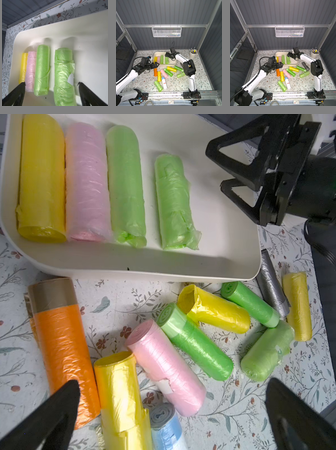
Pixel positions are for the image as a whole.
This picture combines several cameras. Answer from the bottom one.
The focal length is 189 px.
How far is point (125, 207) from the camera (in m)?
0.24
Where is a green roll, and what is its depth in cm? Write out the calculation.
Location: (124, 183)
Endpoints: (108, 188), (142, 185)
Span in pixels = sqrt((142 - 108)^2 + (188 - 185)^2) = 34 px
Physical span ≈ 4.6 cm
Distance = focal length * physical span / span in pixels = 189 * 4.6 / 34 = 25.6 cm
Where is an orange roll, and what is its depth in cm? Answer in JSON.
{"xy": [62, 346], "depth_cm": 19.4}
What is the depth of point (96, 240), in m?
0.23
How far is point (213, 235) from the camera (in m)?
0.39
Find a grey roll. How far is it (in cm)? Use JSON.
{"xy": [270, 285], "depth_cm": 42.0}
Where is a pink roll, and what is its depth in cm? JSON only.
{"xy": [87, 181], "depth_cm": 22.0}
